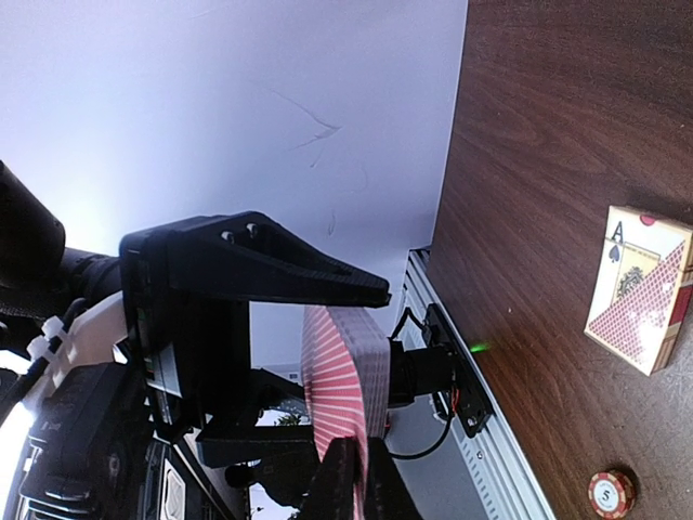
How far away from the viewer does pixel column 289, row 224 sit in cm?
Answer: 55.3 cm
Please tell me the depth of pixel column 436, row 263 as seen from the camera. Report lengths in cm.
Answer: 52.5 cm
Is pixel column 629, row 137 farther from the camera than pixel column 206, row 365, or is it the other way around?
Answer: pixel column 629, row 137
